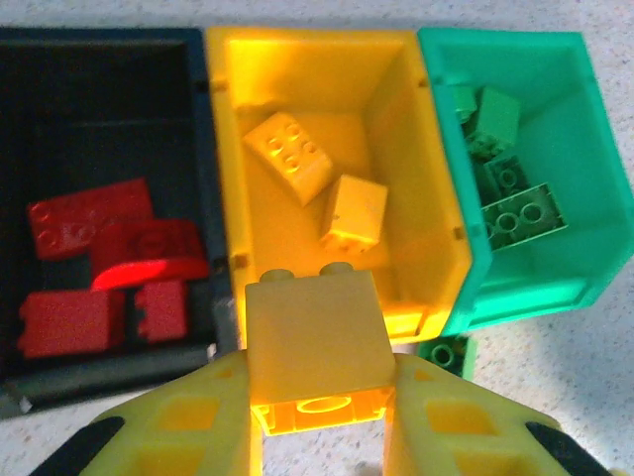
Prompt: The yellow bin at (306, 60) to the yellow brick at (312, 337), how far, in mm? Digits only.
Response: 184

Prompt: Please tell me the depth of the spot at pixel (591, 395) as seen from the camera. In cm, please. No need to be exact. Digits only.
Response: 29

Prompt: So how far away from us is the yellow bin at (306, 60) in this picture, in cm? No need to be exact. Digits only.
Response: 22

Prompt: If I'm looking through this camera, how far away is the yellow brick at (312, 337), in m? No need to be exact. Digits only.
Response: 0.09

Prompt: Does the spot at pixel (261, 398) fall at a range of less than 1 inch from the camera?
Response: No.

